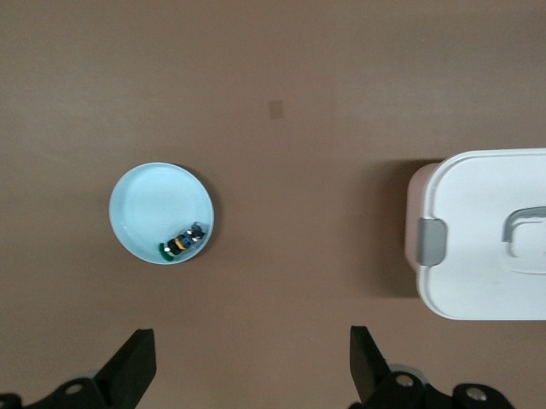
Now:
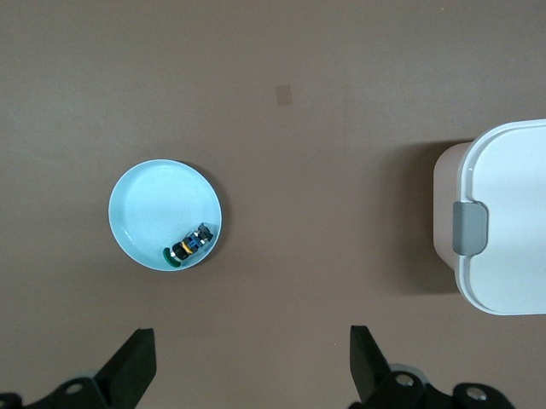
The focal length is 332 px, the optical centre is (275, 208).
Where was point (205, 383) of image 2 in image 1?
[191, 369]
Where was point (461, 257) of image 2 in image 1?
[422, 267]
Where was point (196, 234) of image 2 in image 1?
[189, 232]
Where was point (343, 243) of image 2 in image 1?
[323, 247]
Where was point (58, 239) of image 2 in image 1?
[61, 230]
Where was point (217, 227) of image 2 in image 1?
[208, 226]
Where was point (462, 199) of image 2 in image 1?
[425, 216]
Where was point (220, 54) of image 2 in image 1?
[219, 69]
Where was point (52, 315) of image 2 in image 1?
[52, 300]
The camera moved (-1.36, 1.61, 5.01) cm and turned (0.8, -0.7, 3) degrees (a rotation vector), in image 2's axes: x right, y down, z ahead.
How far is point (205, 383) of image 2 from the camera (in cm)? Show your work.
Same point in image 1: (191, 369)
Lens distortion: small
With the camera's turn undone = (191, 369) rotated by (-0.8, 0.7, -3) degrees = (203, 378)
Disparity in y = 378 - 383 = -5 px, too small to triangulate
Estimated depth ≈ 61.1 cm
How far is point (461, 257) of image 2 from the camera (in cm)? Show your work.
Same point in image 1: (422, 267)
Lens distortion: small
With the camera's turn undone = (422, 267) rotated by (-0.8, 0.7, -3) degrees = (430, 264)
Disparity in x = 430 - 461 = -31 px
Pixels from centre = 430 - 275 = 155 px
Depth = (focal length × move right - pixels from centre × move ahead) / disparity = (332 × (-1.36) - 155 × 5.01) / (-31) = (-451.52 - 776.55) / (-31) = -1228.07 / (-31) = 39.6 cm
